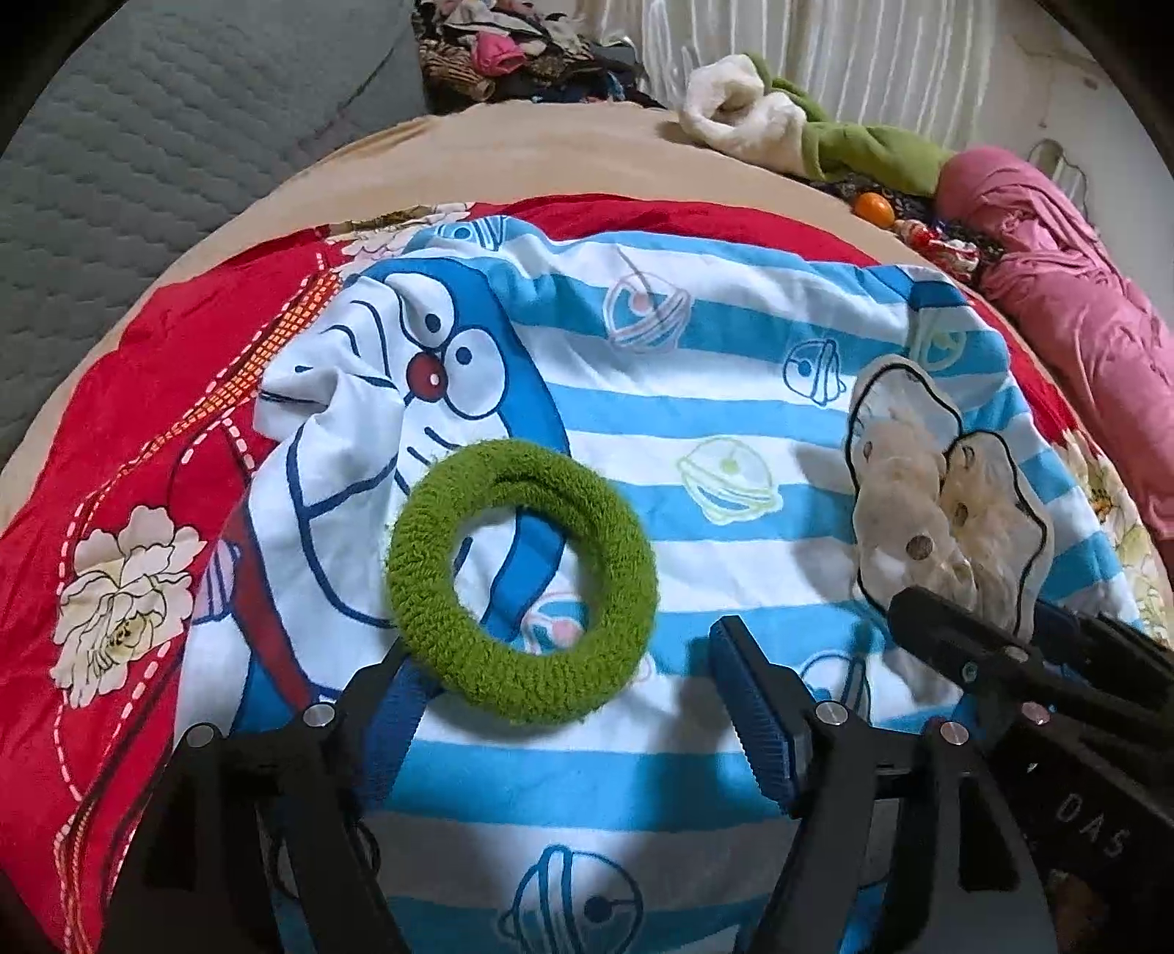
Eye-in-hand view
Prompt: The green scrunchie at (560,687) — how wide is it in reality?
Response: 2.7 inches

